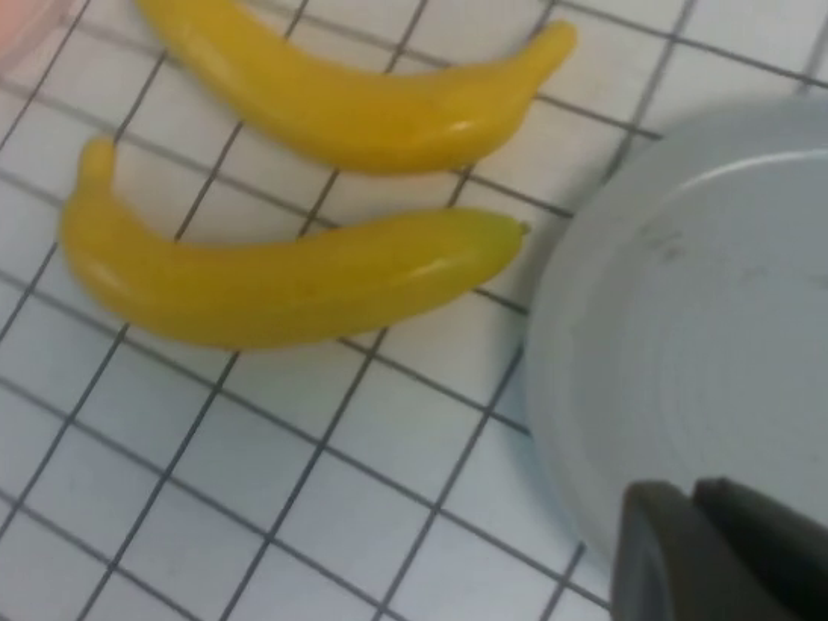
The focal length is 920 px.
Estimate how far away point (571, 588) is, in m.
0.308
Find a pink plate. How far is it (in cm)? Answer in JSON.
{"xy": [12, 29], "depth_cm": 41.1}
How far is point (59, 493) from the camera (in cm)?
36.1
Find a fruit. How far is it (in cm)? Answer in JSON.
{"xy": [348, 280], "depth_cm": 31.7}
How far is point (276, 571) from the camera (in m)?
0.334
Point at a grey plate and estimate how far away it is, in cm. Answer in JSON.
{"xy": [678, 367], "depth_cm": 31.2}
